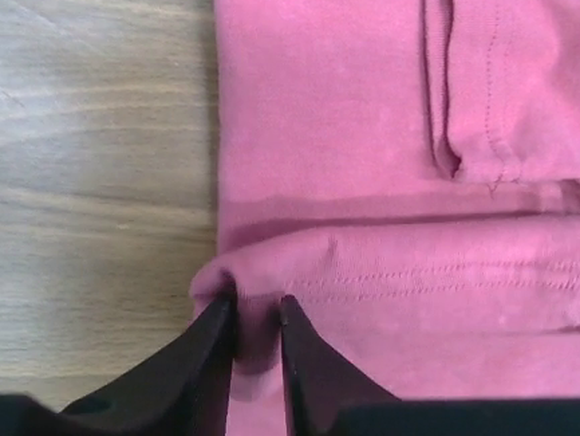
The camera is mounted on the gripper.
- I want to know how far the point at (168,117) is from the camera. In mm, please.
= 156
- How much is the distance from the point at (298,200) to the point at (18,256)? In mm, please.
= 85
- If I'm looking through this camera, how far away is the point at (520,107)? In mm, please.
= 172
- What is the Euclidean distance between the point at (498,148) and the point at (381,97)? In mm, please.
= 42
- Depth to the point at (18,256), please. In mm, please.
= 152
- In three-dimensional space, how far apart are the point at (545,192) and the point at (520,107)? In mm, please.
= 30
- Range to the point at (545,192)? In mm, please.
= 178
